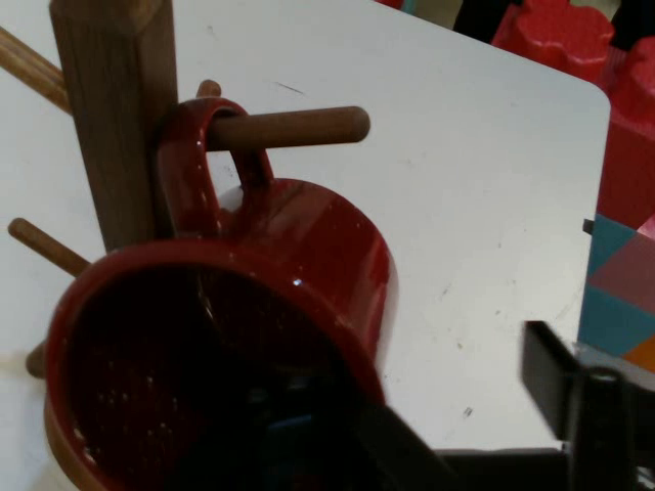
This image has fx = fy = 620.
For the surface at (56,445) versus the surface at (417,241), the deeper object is the surface at (417,241).
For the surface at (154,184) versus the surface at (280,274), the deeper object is the surface at (154,184).
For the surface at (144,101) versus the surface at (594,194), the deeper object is the surface at (594,194).
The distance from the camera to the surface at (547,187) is 560 millimeters.
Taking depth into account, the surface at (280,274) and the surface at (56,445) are 283 millimeters apart.
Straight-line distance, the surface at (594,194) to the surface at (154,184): 474 millimeters.
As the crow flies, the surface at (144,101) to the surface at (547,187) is 464 millimeters.
